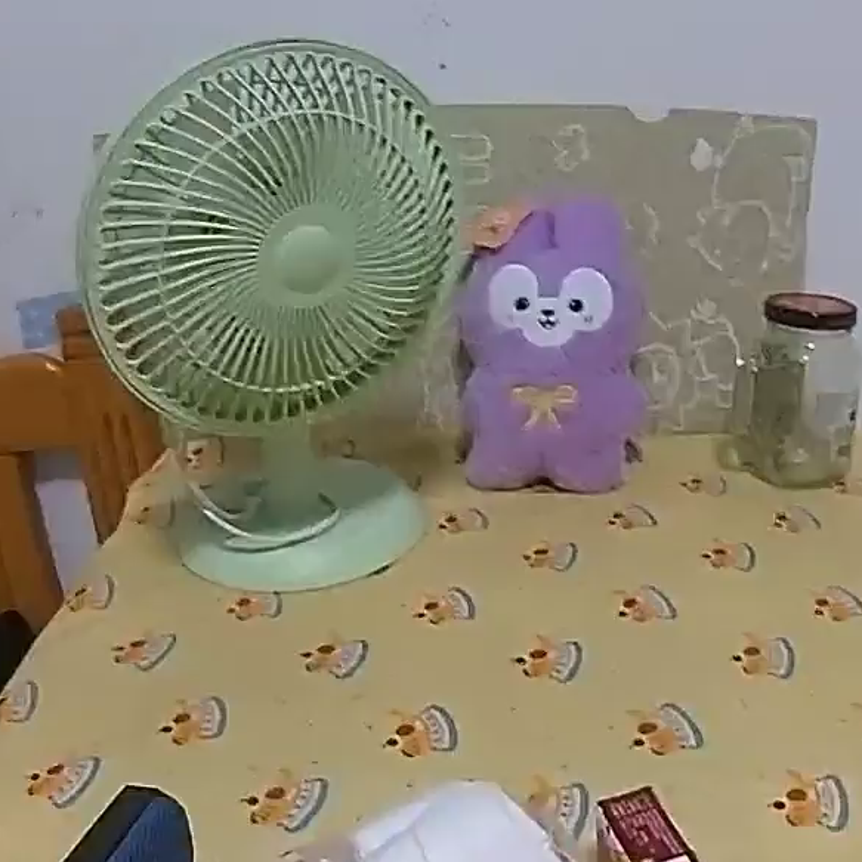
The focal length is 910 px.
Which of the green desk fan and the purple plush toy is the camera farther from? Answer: purple plush toy
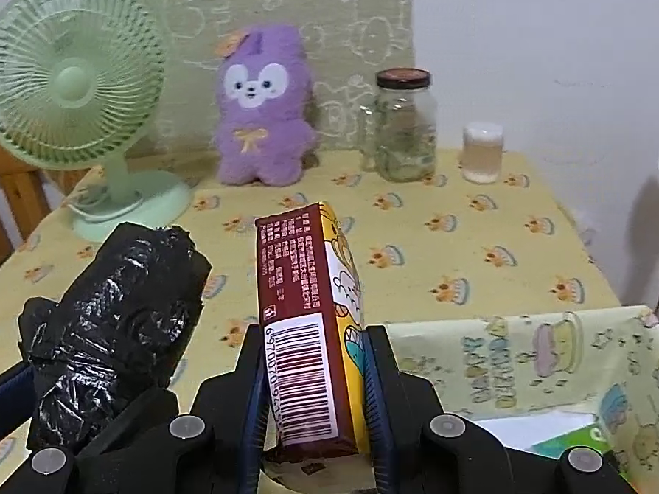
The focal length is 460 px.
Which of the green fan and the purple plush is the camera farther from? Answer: purple plush
